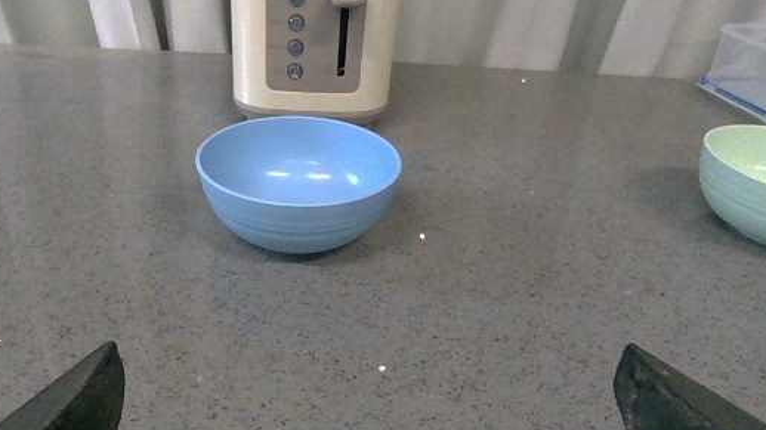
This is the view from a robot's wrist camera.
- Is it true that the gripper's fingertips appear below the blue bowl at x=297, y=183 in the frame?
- yes
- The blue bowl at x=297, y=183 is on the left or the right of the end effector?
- left
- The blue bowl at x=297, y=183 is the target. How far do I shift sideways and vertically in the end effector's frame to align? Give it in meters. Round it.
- left by 0.02 m, down by 0.12 m
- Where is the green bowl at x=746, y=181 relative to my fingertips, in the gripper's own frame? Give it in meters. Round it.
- right by 0.29 m, down by 0.09 m, forward by 0.29 m
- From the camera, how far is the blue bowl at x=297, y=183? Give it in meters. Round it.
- 0.46 m
